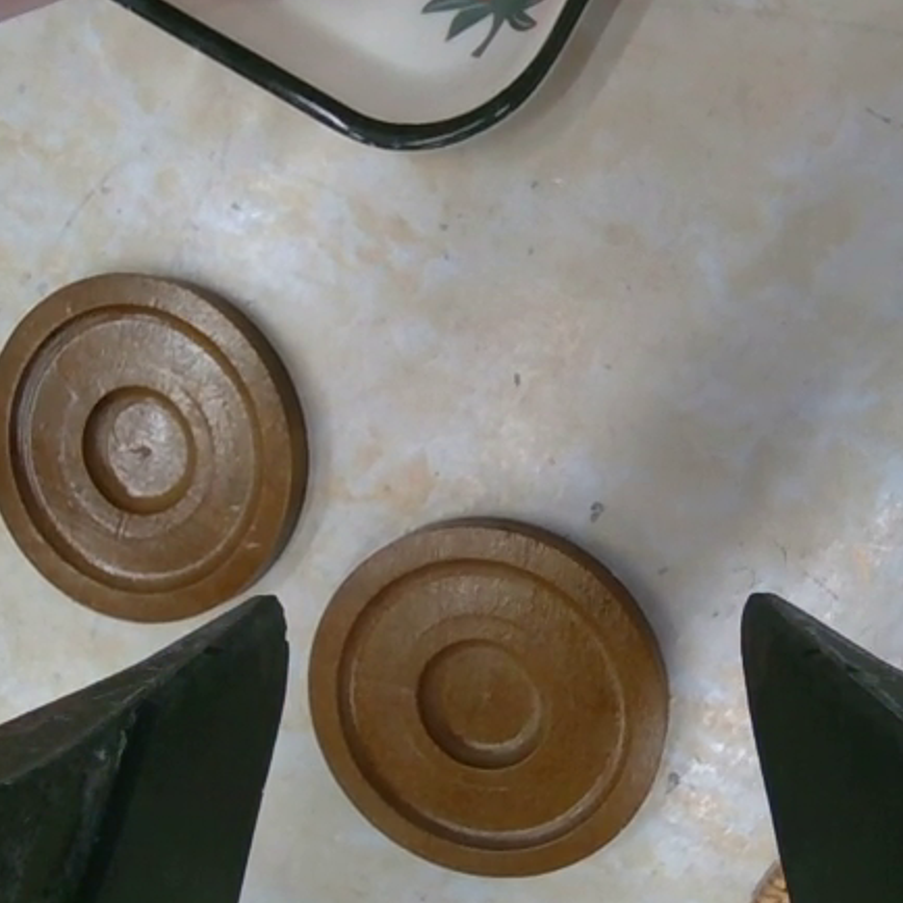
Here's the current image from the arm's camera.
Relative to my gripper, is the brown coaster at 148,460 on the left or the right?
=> Easy: left.
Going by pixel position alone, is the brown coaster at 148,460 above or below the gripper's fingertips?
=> In the picture, the brown coaster at 148,460 is above the gripper's fingertips.
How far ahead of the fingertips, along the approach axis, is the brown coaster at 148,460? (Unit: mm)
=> Looks like 110 millimetres.
